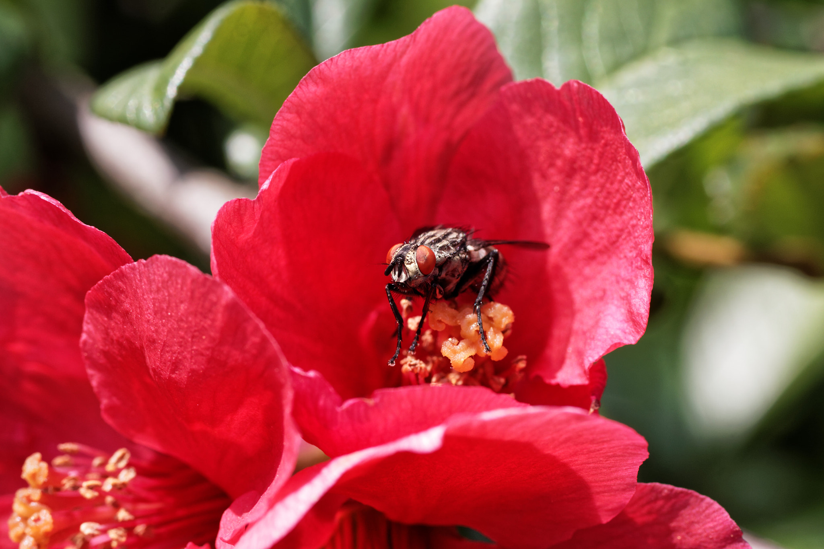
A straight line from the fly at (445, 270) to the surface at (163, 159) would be 4 cm long.
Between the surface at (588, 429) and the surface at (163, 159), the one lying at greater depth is the surface at (163, 159).
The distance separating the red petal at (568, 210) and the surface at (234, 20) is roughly 3 cm.
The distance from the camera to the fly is 9 cm.
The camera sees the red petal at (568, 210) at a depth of 9 cm.
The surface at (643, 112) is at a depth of 11 cm.
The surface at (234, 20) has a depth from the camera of 10 cm.
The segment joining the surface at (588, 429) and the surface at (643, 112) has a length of 4 cm.
